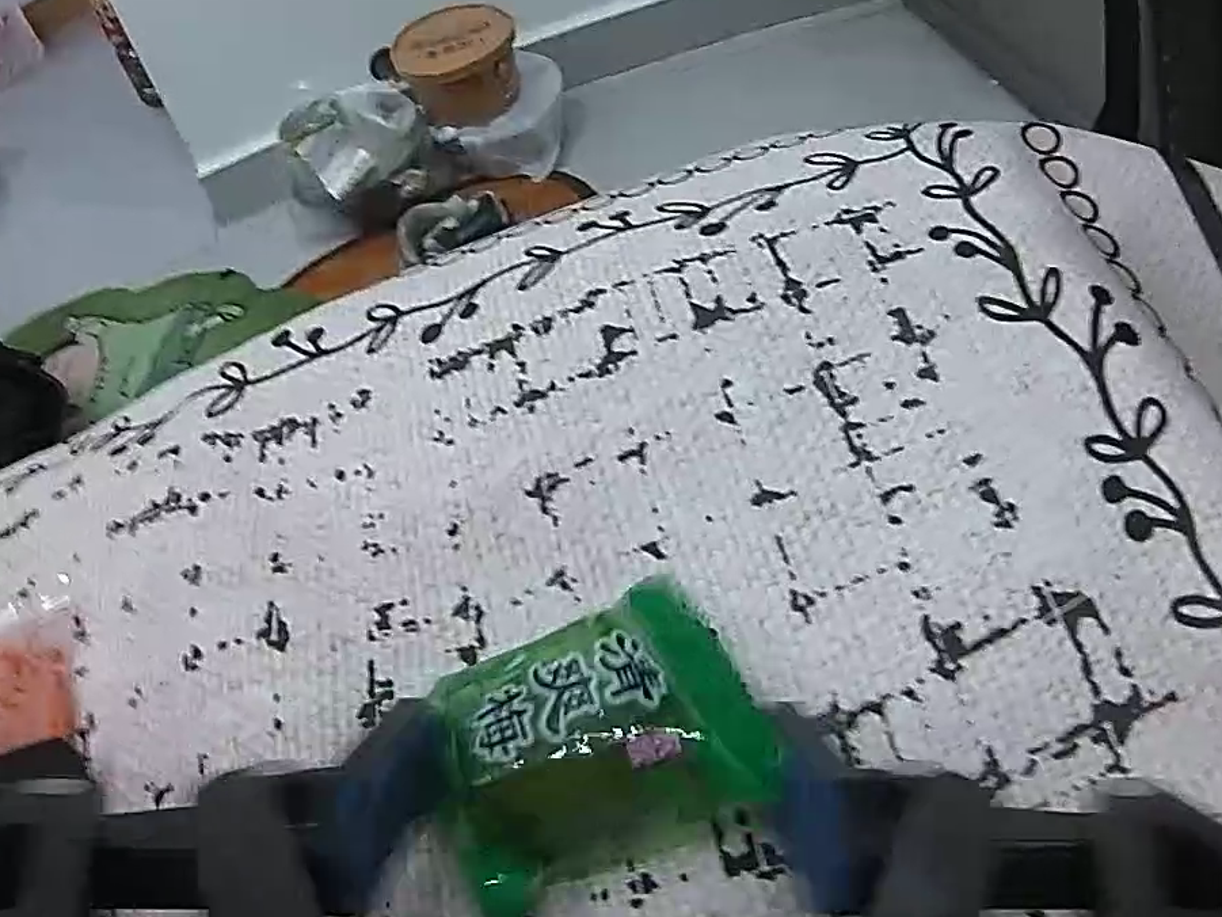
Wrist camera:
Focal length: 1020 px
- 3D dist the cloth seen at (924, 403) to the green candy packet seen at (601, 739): 10 cm
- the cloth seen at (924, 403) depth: 18 cm
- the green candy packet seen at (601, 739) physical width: 4 cm
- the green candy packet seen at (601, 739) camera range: 13 cm
